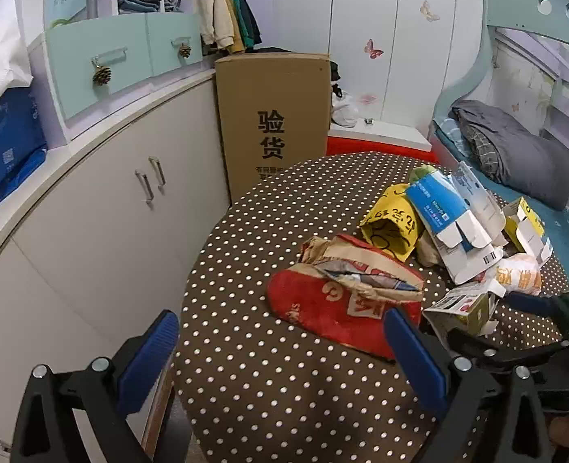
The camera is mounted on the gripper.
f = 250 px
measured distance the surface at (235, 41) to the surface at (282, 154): 23.7 in
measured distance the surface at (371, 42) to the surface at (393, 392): 66.8 in
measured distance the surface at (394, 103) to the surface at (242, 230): 63.8 in
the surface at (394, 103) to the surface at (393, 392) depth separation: 49.5 in
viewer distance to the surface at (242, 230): 10.7 in
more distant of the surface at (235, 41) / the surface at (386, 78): the surface at (386, 78)
